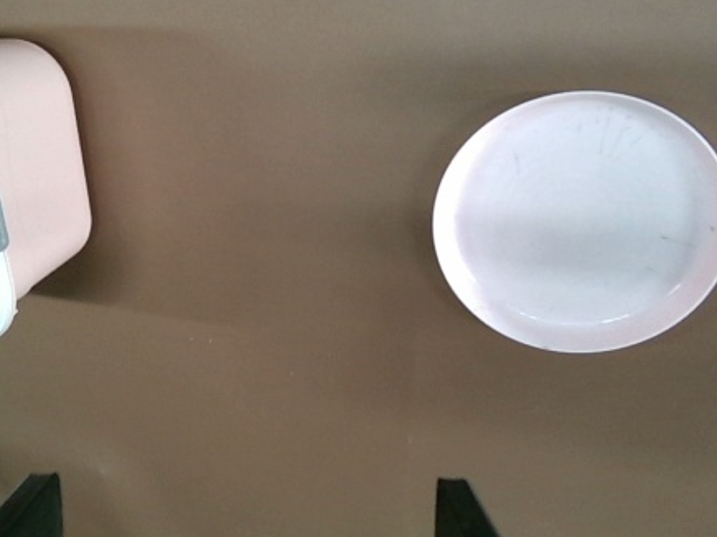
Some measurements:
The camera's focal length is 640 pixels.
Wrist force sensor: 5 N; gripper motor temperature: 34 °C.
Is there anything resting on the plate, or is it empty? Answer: The plate is empty.
Which would the camera see as farther away: the spot at pixel <206, 234> or the pink plate at <585, 221>? Answer: The spot at pixel <206, 234>.
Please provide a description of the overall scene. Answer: A pale plate lies on the right side of a plain brown surface. A light pink object with rounded corners is partly visible at the left edge, with grey and white parts attached to it. Two dark gripper tips appear along the bottom edge.
Could you tell me how far apart the pink plate at <585, 221> and the spot at pixel <450, 193> really are? Answer: 9.2 centimeters.
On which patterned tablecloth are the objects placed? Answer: The surface is plain brown, not patterned.
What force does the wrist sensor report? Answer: The wrist force sensor reports 5 N.
depth of the spot at pixel <450, 193> Answer: 45.8 centimeters.
